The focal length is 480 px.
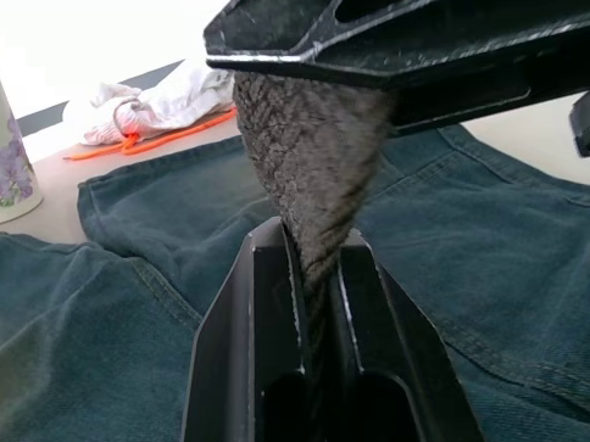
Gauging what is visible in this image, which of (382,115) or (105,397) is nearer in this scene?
(382,115)

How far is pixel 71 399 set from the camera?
0.742 ft

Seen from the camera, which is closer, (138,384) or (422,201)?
(138,384)

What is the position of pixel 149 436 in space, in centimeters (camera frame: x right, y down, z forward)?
(-6.3, 9.3, 20.4)

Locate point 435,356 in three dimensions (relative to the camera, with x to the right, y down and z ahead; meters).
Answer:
(0.018, 0.018, 0.064)

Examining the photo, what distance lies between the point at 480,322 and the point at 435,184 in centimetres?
14.0

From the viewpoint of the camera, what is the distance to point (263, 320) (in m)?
0.063

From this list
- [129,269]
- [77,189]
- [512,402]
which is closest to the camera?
[512,402]

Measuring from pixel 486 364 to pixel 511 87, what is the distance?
0.516 feet

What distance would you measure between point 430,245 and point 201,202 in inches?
6.98

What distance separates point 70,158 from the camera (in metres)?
0.530

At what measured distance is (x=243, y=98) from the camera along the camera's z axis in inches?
3.23

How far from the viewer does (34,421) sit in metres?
0.218

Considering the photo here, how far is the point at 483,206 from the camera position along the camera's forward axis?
32.2 centimetres

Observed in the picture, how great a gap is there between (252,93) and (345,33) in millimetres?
23

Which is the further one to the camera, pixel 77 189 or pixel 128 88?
pixel 128 88

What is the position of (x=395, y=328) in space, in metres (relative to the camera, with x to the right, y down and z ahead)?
(0.013, 0.014, 0.065)

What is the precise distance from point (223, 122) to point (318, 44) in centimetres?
51.9

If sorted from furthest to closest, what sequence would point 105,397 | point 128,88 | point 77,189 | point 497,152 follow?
point 128,88 > point 77,189 > point 497,152 > point 105,397

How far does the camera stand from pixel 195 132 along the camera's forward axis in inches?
21.47

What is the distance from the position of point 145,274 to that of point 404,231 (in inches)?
6.42

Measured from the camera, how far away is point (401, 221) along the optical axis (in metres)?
0.319

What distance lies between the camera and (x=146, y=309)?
0.873 feet
